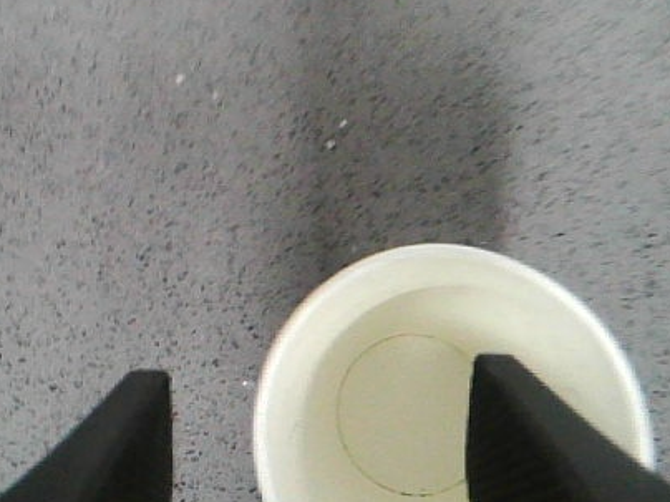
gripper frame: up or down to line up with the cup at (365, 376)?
Down
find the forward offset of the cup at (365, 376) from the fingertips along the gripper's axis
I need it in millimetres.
163 millimetres
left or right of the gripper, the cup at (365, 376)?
Right
